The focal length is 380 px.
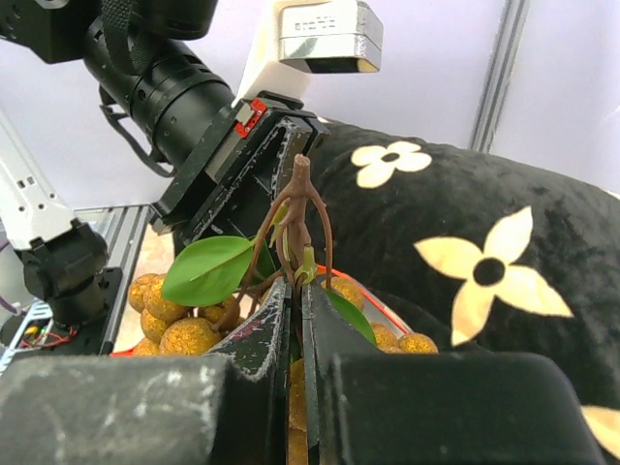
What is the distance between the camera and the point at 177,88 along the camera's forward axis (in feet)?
0.695

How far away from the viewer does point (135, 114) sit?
0.739ft

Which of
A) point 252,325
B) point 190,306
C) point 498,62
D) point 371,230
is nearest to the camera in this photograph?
point 252,325

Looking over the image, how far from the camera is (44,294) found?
450mm

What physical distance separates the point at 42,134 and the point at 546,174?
817mm

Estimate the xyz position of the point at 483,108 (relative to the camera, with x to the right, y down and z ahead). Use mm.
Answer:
(373, -272, 807)

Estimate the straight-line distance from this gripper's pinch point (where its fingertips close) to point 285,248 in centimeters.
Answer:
1.8

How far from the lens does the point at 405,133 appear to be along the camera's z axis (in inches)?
32.16

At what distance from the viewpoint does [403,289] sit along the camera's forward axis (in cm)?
46.7

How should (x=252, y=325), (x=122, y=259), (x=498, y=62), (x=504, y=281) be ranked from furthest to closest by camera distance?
(x=498, y=62)
(x=122, y=259)
(x=504, y=281)
(x=252, y=325)

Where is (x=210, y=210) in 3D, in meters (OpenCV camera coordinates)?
(-0.056, -0.014, 0.213)

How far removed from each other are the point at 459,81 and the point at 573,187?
15.74 inches

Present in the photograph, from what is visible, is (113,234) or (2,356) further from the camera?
(113,234)

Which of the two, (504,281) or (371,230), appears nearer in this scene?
(504,281)

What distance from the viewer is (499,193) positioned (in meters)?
0.450

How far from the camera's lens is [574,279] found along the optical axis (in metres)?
0.385

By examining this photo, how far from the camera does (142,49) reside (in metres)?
0.212

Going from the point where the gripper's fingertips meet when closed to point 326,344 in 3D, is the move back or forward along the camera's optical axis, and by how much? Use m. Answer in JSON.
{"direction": "back", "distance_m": 0.065}

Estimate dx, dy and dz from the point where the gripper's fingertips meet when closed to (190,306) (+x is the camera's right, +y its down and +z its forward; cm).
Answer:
(-4.7, 1.0, 1.2)

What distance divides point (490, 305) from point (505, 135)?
54.0 centimetres

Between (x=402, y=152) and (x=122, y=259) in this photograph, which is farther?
(x=122, y=259)

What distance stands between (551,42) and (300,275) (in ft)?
2.506

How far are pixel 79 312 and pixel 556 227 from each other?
59.6cm

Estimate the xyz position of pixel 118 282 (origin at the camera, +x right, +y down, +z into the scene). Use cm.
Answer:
(-30.3, 7.4, 59.7)

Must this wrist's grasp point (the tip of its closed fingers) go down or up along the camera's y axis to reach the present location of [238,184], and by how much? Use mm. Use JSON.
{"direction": "up", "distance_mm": 48}

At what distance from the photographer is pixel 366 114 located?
0.776 m

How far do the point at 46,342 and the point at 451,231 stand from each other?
21.01 inches
